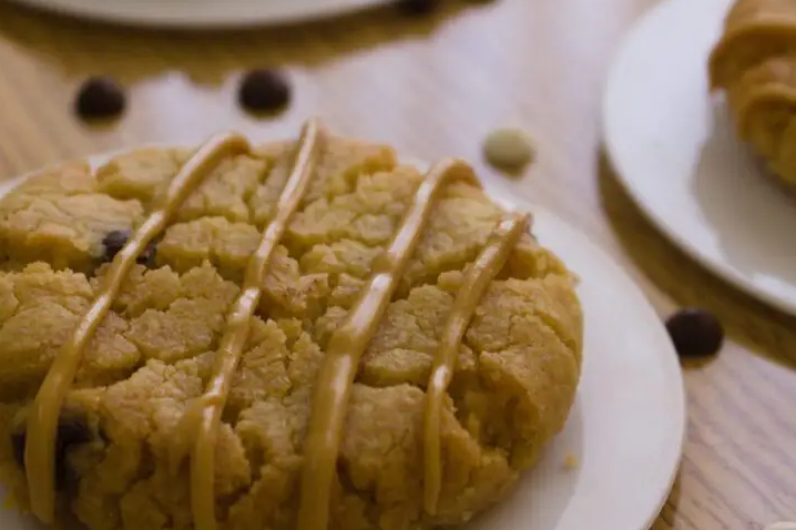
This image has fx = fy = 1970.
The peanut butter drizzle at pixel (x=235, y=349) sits 0.278 m from the camera.
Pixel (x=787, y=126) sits 0.344 m from the camera.
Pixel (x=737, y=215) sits 0.350 m from the camera.
